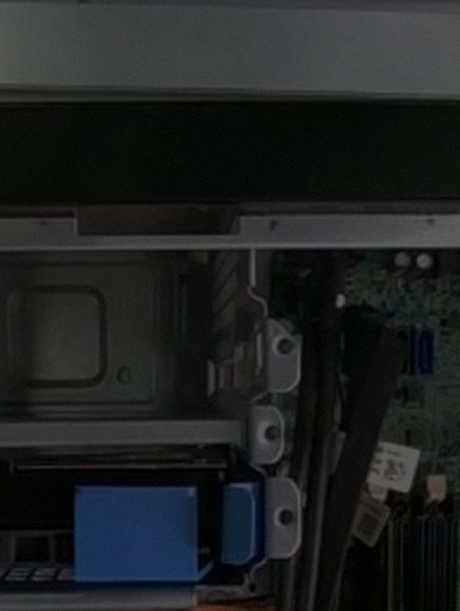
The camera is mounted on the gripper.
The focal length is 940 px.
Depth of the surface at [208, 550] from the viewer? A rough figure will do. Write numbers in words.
Twenty centimetres.
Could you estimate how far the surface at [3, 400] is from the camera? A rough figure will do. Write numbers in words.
Thirty-four centimetres.
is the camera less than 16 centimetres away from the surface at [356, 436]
No.
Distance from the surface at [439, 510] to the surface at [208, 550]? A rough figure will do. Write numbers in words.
Fifteen centimetres.
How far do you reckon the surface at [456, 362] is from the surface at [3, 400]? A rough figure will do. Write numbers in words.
Seventeen centimetres.
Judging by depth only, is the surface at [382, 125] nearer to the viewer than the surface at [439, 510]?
Yes.
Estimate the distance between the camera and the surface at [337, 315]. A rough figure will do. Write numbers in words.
Thirty centimetres.
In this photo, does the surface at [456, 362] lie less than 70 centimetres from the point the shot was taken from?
Yes.
